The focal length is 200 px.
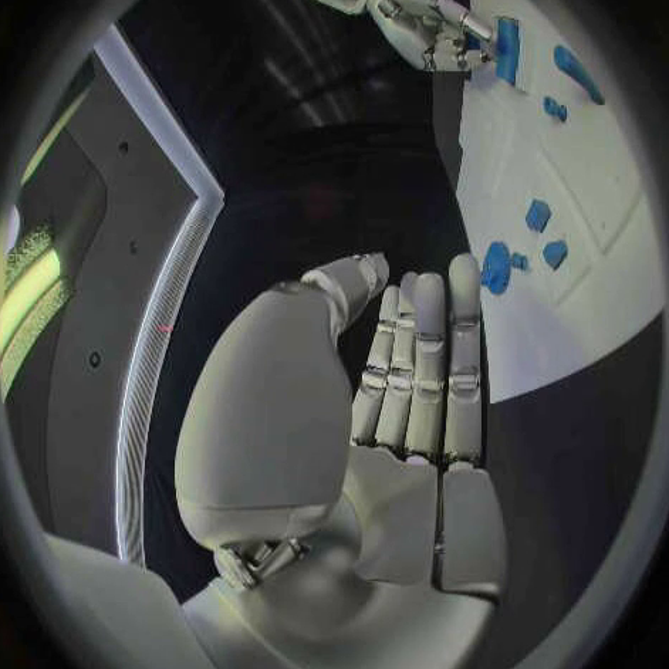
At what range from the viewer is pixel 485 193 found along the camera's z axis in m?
0.217

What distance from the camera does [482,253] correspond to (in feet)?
0.846

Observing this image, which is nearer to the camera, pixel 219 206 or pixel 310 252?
pixel 310 252

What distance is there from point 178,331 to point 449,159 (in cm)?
171.3

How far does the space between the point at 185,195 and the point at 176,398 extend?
1.301 metres

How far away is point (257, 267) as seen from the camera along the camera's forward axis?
100.6 cm

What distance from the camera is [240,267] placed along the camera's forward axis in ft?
3.484

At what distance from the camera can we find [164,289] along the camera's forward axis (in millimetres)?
1091

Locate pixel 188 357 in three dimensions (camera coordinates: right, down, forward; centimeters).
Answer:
(-98.0, 12.4, 106.3)

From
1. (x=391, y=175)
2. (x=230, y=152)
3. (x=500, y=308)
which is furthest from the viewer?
(x=230, y=152)

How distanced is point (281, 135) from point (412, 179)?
3.207 feet

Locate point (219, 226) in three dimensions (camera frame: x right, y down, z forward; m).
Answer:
(-0.938, -0.704, 1.304)

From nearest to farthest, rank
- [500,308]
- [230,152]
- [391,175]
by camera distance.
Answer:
[500,308]
[391,175]
[230,152]

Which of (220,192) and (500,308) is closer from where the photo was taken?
(500,308)

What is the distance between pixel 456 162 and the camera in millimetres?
305

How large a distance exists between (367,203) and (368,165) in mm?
264

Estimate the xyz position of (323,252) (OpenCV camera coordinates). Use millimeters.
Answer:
(-54, -314, 878)

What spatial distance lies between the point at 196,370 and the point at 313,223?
0.987 meters

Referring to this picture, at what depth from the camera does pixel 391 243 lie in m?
0.772

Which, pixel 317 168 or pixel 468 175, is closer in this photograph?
pixel 468 175

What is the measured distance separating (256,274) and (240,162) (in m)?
1.006

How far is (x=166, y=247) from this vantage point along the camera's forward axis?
1.083 meters

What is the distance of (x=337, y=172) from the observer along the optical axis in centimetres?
99.3
